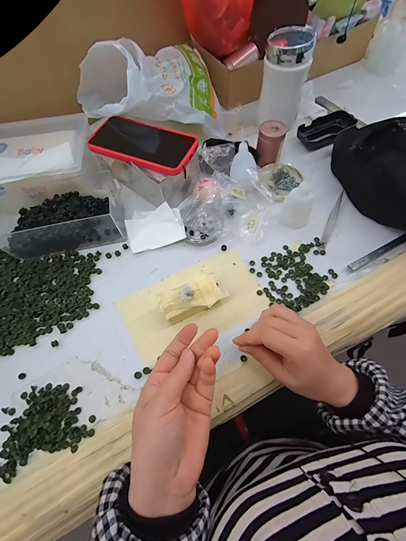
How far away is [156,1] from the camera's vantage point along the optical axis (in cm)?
47.6

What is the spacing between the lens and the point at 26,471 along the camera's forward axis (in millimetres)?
281

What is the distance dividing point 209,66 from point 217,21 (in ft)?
0.219

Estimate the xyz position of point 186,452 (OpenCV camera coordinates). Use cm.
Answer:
(-1.4, 15.1, 20.7)

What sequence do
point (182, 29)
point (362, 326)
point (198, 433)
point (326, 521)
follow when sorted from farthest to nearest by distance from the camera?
point (182, 29)
point (362, 326)
point (198, 433)
point (326, 521)

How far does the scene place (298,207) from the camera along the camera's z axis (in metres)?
0.369

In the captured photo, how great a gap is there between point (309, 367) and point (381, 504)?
0.106 metres

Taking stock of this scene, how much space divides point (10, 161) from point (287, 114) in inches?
19.30

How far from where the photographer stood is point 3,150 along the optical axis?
1.326 ft

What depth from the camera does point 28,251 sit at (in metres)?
0.385

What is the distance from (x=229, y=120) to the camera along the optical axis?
0.526 meters

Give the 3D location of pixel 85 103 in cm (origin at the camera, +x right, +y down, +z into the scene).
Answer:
(-22.8, -32.2, 48.4)

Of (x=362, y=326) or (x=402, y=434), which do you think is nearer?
(x=402, y=434)

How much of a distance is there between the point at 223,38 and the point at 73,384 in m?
0.636

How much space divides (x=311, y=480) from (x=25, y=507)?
29.0 cm

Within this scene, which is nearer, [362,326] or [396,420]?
[396,420]

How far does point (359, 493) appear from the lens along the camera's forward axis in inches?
7.27

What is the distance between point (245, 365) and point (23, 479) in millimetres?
277

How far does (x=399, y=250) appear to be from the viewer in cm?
37.2

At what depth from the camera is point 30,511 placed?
0.856 ft

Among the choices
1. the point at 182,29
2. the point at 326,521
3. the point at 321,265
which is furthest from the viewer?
the point at 182,29

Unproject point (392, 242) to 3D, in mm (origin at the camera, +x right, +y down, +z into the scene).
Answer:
(287, -43, 379)

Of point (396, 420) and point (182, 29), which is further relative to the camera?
point (182, 29)
